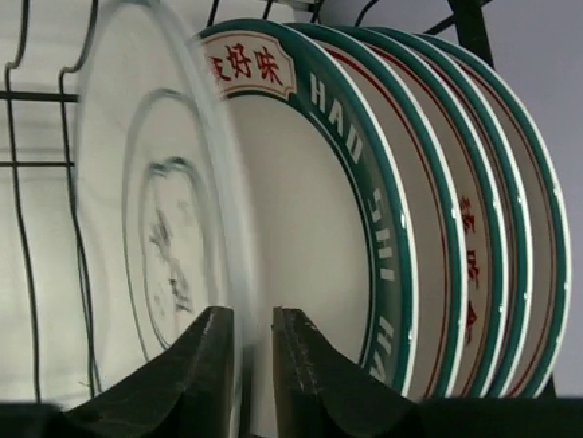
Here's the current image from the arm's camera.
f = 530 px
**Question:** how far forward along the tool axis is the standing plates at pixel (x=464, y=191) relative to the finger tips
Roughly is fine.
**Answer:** Approx. 40 millimetres.

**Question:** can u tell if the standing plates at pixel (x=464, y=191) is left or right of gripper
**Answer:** Right.

